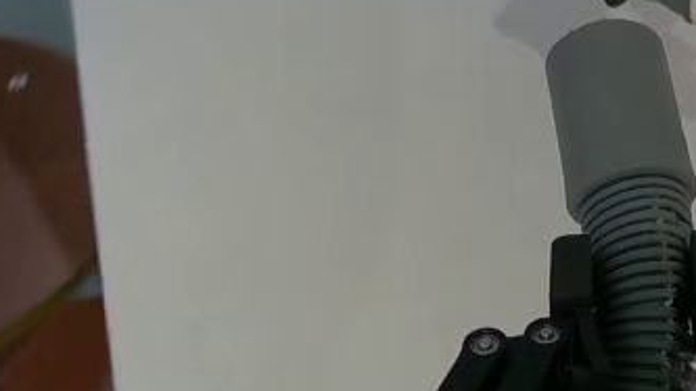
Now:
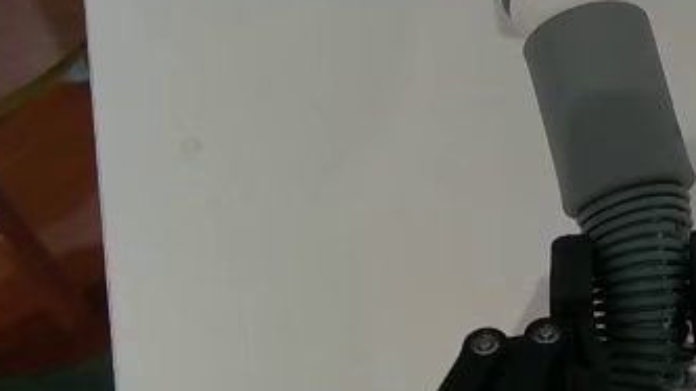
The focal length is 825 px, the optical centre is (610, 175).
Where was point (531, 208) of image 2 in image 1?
hidden
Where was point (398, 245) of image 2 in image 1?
out of view
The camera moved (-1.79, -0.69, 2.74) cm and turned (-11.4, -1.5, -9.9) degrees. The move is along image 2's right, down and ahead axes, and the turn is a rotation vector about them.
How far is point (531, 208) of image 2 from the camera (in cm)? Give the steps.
Match in image 1: hidden, so can't triangulate
Estimated depth: about 27.1 cm
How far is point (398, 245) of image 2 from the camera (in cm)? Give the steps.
Match in image 1: out of view, so can't triangulate
Estimated depth: about 26.0 cm
